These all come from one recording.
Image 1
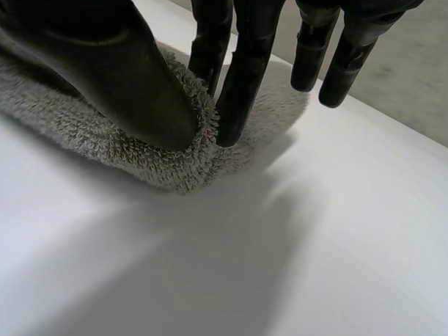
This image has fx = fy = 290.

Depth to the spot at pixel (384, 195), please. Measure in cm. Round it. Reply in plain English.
Somewhere near 35 cm.
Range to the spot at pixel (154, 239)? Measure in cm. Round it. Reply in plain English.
Around 23 cm.
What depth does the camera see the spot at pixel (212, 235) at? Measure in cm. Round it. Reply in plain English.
It's 24 cm away.
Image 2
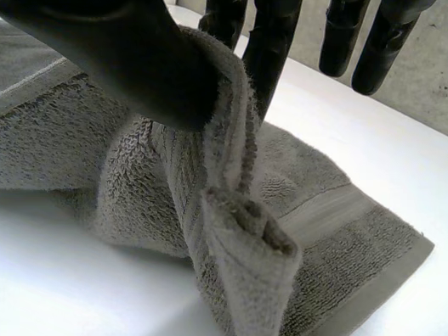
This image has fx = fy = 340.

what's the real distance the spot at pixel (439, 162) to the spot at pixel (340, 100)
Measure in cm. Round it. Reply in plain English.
Around 21 cm, point to point.
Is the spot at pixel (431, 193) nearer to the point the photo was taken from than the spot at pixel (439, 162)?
Yes
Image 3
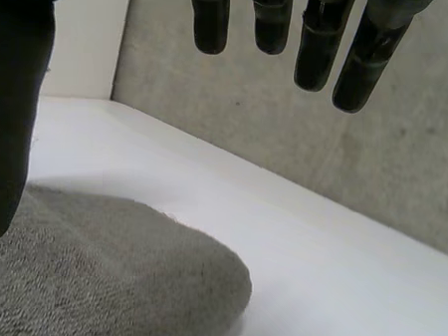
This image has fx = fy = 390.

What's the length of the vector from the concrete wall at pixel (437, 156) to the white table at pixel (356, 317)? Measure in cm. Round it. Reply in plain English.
Looks like 35 cm.
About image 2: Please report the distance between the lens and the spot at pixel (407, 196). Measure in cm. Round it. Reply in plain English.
Looks like 43 cm.
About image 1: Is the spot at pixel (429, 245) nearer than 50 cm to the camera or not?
Yes
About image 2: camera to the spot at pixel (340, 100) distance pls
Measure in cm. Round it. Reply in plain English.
The camera is 64 cm from the spot at pixel (340, 100).
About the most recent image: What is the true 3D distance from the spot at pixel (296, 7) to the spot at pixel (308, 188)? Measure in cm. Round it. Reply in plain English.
Around 33 cm.
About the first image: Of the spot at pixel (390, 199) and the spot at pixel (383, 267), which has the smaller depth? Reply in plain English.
I'd say the spot at pixel (383, 267).
